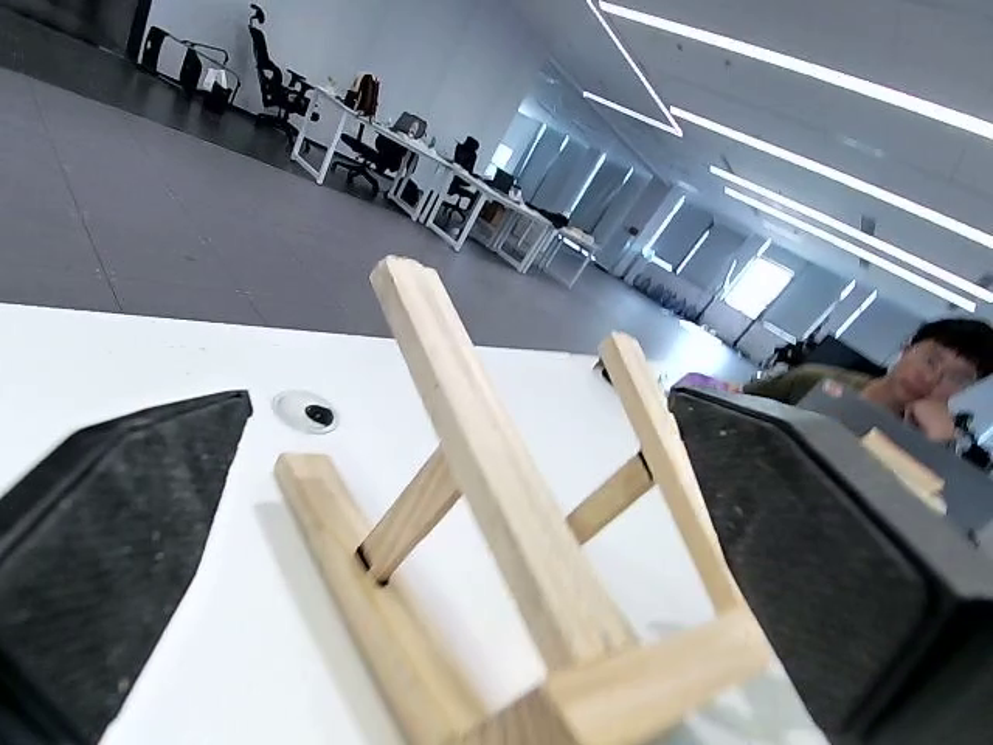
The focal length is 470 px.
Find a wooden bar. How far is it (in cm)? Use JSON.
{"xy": [432, 492], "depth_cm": 23.6}
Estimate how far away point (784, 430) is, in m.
0.07
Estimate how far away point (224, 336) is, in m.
0.41
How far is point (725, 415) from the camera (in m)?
0.08
